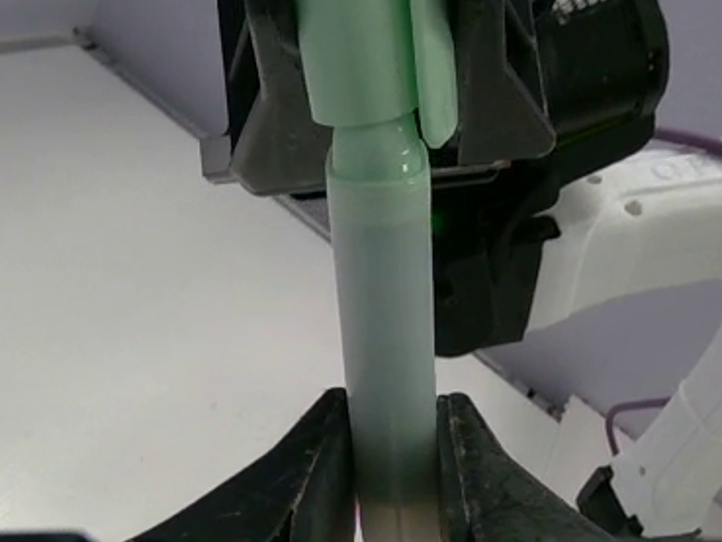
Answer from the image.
What margin of depth does pixel (603,282) have over pixel (376,362)?
Answer: 202 mm
Depth order question: does the barrel at pixel (384,312) come after pixel (721,202) going away from the camera? (yes/no)
Answer: No
Depth reading at pixel (171,429)?
Answer: 569 mm
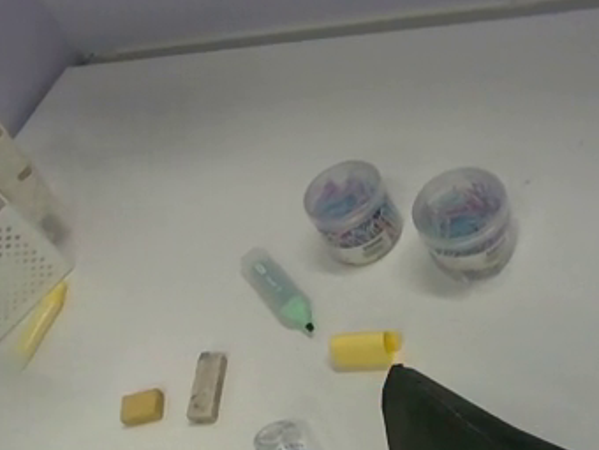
What margin of depth does pixel (25,57) have over the yellow marker at pixel (41,320)?
Answer: 319 mm
Depth order question: does pixel (18,332) come after pixel (18,135) going away from the camera? (yes/no)
Answer: No
Depth reading at pixel (376,182)?
Answer: 501 mm
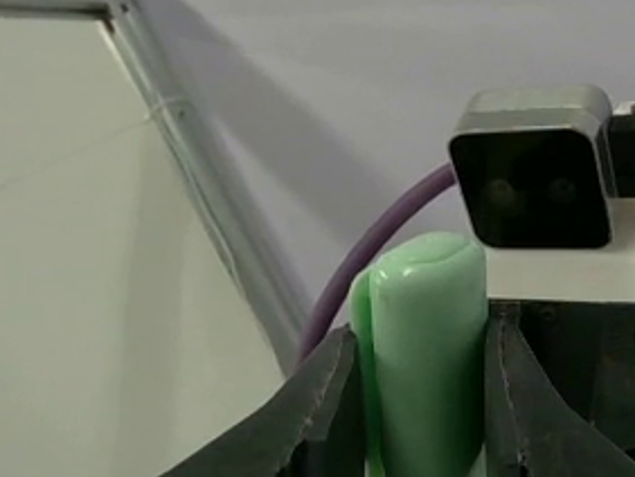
What margin of depth does pixel (408,169) have over the green cap at pixel (422,327)?
Answer: 546 mm
Depth order question: does pixel (365,345) come after pixel (104,298) going away from the camera? (yes/no)
Answer: No
Depth reading at pixel (124,379)?
Answer: 888 mm
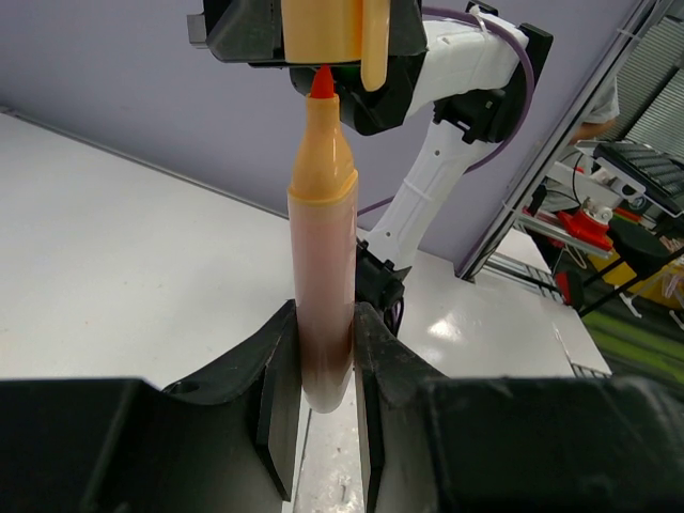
What margin of depth does pixel (87,373) have over the orange-pink marker at pixel (324,289)?
Answer: 334 mm
Depth order question: does the red nib at pixel (321,81) come after pixel (472,115) going away from the camera? (yes/no)
Answer: No
Depth reading at the cap at pixel (333,37)?
Answer: 80 mm
